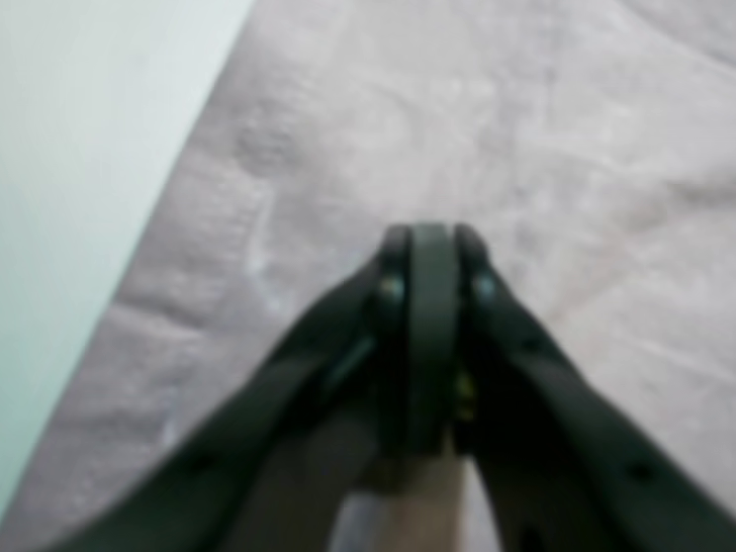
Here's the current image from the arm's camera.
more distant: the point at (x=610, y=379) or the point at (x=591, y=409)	The point at (x=610, y=379).
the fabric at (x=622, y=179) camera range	163 mm.
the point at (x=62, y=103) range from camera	156 mm.
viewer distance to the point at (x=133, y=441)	144 mm.
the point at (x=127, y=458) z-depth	143 mm.
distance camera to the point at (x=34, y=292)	146 mm.
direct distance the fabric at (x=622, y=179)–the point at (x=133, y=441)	156 mm.
